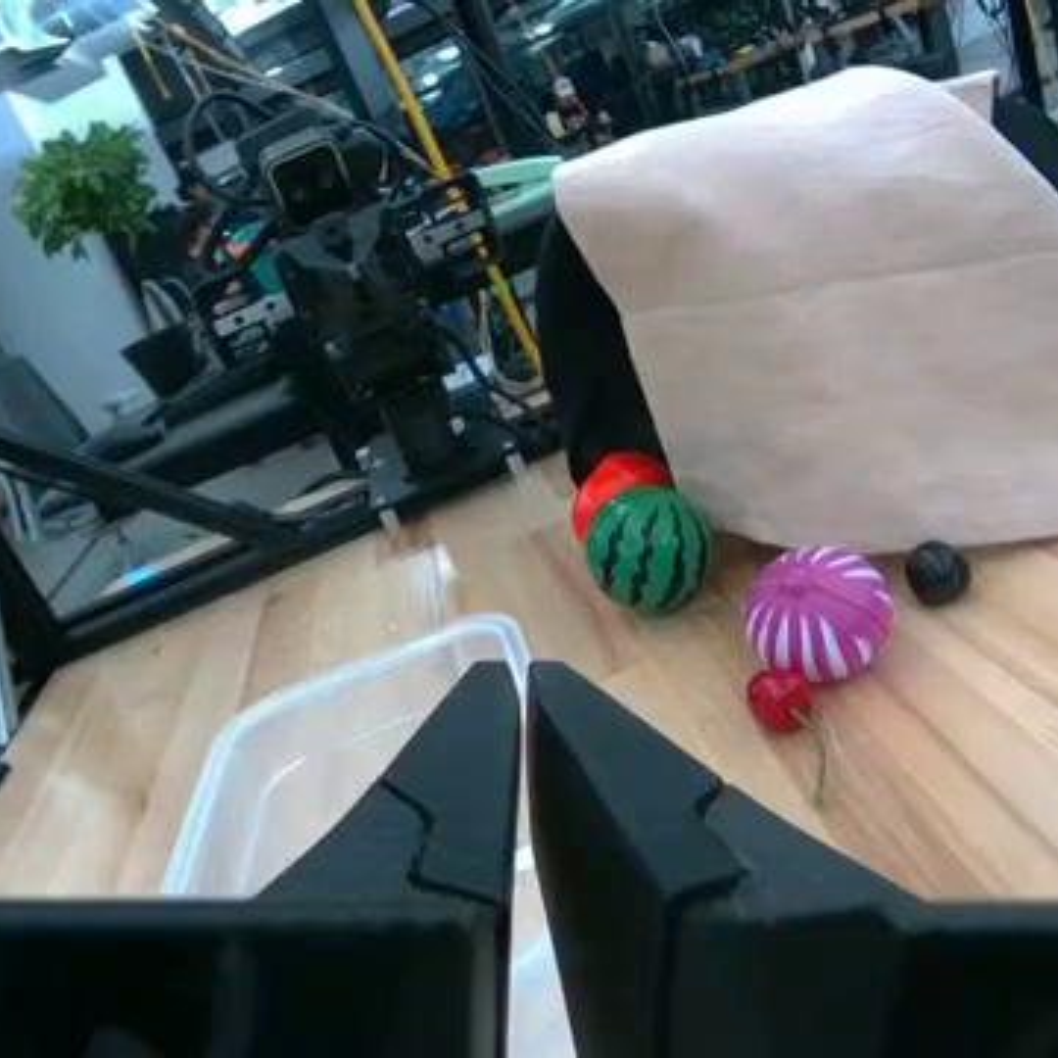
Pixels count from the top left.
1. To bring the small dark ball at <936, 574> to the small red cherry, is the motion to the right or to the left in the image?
left
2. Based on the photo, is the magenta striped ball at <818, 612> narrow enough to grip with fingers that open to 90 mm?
yes
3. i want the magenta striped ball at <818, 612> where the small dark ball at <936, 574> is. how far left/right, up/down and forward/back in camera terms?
59 mm right, 13 mm up, 26 mm forward
